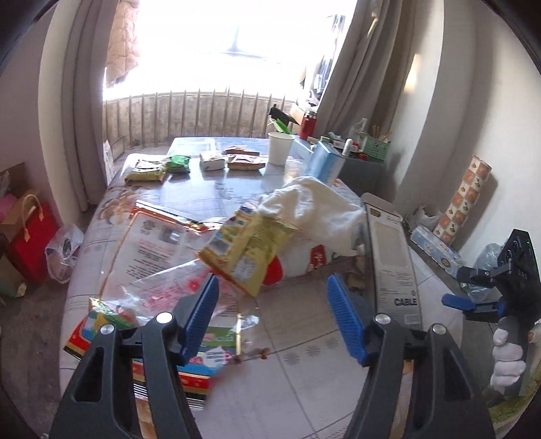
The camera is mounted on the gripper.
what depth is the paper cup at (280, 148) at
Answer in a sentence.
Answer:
Looking through the camera, the paper cup at (280, 148) is about 537 mm away.
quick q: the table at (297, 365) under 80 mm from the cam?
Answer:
No
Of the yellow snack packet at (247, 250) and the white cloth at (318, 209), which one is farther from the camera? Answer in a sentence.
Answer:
Between the white cloth at (318, 209) and the yellow snack packet at (247, 250), the one lying at greater depth is the white cloth.
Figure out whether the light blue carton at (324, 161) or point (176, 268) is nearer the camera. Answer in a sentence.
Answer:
Of the two, point (176, 268) and the light blue carton at (324, 161), the one nearest the camera is point (176, 268).
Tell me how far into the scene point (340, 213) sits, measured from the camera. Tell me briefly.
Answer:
The camera sees point (340, 213) at a depth of 251 mm.
